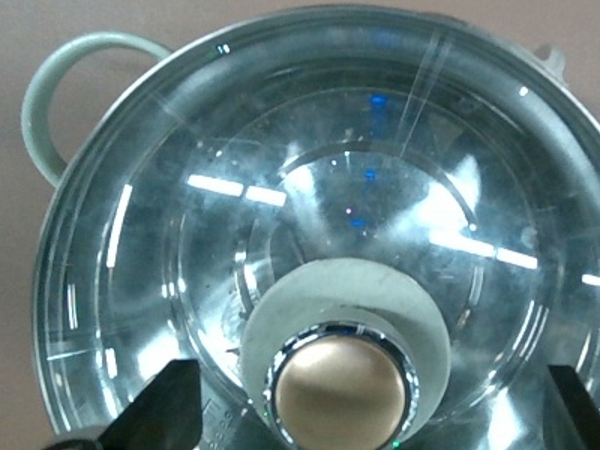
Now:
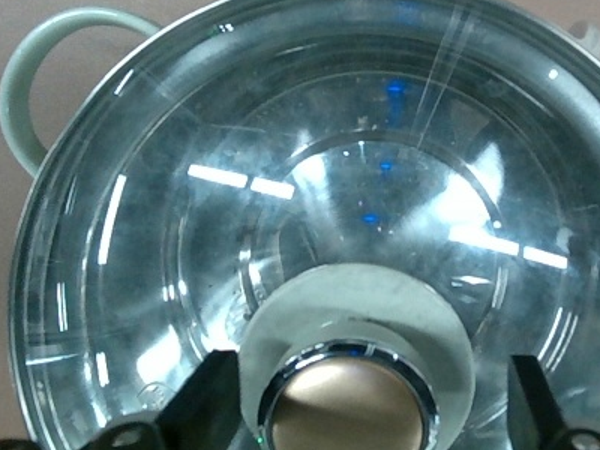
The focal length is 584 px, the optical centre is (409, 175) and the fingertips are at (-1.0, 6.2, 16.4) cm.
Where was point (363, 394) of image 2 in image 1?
[354, 368]
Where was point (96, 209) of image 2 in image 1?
[108, 216]
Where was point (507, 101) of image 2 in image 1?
[481, 115]
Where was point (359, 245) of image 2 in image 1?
[348, 243]
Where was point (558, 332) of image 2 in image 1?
[531, 323]
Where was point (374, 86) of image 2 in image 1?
[360, 101]
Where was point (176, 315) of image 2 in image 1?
[176, 312]
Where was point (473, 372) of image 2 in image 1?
[449, 355]
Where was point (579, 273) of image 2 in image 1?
[547, 271]
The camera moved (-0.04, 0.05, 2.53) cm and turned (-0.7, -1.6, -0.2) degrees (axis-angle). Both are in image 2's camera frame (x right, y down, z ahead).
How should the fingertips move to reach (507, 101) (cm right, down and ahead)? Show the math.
Same point in image 1: (481, 115)
Lens distortion: small
With the camera's turn undone = (481, 115) rotated by (0.7, 1.6, 0.2) degrees = (498, 108)
Parallax in x = 498 - 507 = -9 px, too small to triangulate
Estimated depth ≈ 22.1 cm
Right of the camera = (x - centre x) × depth / focal length = (507 - 409) × 22.1 / 584 = 3.7 cm
Down from the camera = (y - centre y) × depth / focal length = (101 - 175) × 22.1 / 584 = -2.8 cm
From the fingertips = (right, down, depth) - fingertips = (3.7, -2.8, 22.1) - (-1.0, 6.2, 16.4) = (4.7, -9.0, 5.7) cm
Between the fingers? no
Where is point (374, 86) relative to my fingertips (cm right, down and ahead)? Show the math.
Same point in image 1: (360, 101)
Lens distortion: small
With the camera's turn undone = (360, 101) rotated by (0.7, 1.6, 0.2) degrees = (377, 94)
Parallax in y = 94 - 86 = 8 px, too small to triangulate
Estimated depth ≈ 23.2 cm
Right of the camera = (x - centre x) × depth / focal length = (374 - 409) × 23.2 / 584 = -1.4 cm
Down from the camera = (y - centre y) × depth / focal length = (86 - 175) × 23.2 / 584 = -3.5 cm
From the fingertips = (right, down, depth) - fingertips = (-1.4, -3.5, 23.2) - (-1.0, 6.2, 16.4) = (-0.4, -9.7, 6.8) cm
Between the fingers? no
